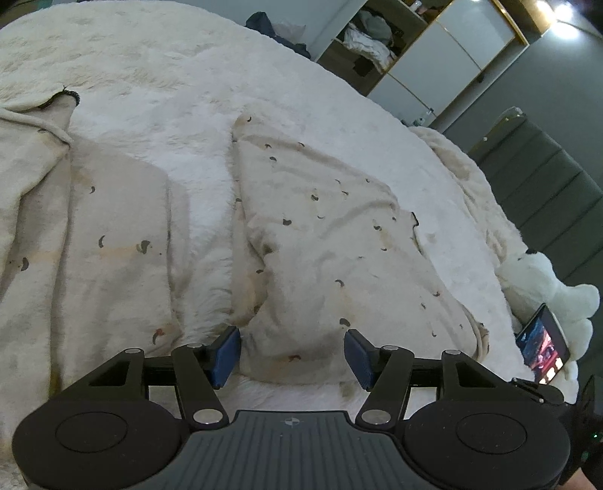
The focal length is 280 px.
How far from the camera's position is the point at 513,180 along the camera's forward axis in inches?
46.01

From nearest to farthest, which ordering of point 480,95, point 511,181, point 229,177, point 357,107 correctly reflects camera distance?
point 229,177 → point 357,107 → point 511,181 → point 480,95

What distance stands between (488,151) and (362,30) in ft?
3.997

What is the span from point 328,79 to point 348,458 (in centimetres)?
101.4

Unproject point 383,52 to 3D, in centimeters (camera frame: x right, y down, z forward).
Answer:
(63.1, -152.1, 149.2)

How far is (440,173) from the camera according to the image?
897 millimetres

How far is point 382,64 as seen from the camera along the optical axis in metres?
1.529

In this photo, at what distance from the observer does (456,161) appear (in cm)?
108.6

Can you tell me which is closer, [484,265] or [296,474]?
[296,474]

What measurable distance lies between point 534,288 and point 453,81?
1.833m

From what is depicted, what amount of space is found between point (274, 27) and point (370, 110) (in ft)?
4.604

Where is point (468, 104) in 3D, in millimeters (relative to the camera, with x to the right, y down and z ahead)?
(1410, -1322, 1674)

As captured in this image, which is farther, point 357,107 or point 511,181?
point 511,181

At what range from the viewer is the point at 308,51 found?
1.642 meters

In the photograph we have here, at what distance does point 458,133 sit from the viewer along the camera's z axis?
5.684ft

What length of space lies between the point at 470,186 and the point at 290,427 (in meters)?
1.242

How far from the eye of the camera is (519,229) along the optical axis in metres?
1.107

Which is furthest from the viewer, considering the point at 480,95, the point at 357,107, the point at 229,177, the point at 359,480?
the point at 480,95

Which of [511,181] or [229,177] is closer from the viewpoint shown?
[229,177]

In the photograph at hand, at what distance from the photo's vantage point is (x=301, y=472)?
0.154 feet

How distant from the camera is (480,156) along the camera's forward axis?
4.505ft

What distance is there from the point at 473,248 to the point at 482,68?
1.973 m

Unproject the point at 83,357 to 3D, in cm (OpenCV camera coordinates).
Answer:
(-9.4, 4.0, 9.7)
